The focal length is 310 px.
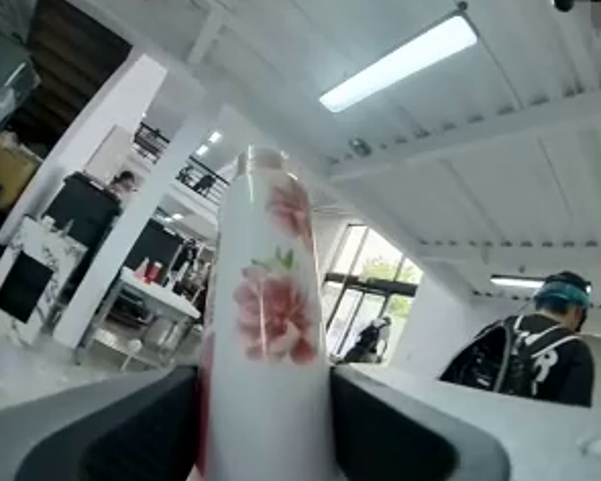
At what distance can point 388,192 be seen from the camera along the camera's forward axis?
3.600m

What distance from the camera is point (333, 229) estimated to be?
696.4cm

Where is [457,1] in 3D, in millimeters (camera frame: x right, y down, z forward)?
(906, -1295, 1351)

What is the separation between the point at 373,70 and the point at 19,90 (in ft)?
10.647

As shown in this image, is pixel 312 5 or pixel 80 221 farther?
pixel 80 221

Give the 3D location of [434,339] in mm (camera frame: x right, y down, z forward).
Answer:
(2471, 1818, 5430)

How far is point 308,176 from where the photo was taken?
3.519 meters

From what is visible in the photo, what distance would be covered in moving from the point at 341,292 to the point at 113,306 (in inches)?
211.72

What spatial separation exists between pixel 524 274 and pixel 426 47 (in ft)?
11.224

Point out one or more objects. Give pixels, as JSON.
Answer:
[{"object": "bottle", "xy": [271, 416]}]

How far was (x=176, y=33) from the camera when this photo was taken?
241.2 centimetres

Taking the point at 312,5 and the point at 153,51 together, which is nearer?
the point at 312,5

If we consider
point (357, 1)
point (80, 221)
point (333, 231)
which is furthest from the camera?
point (333, 231)

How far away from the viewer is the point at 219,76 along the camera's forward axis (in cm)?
271.1

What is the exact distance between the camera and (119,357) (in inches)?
97.75

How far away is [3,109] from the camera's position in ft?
6.533

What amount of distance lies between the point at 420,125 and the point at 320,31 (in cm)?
110.2

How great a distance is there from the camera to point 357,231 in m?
7.183
